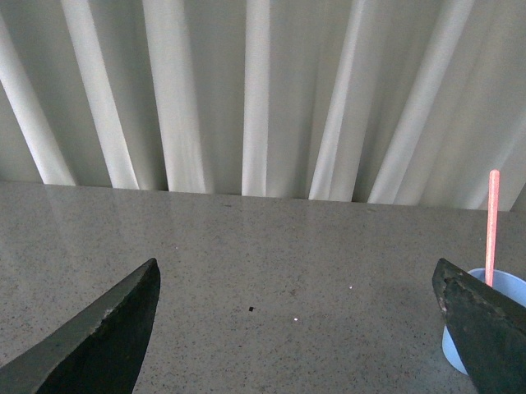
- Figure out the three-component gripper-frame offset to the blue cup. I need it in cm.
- 25.2 centimetres to the right, then 17.7 centimetres down, then 17.2 centimetres forward
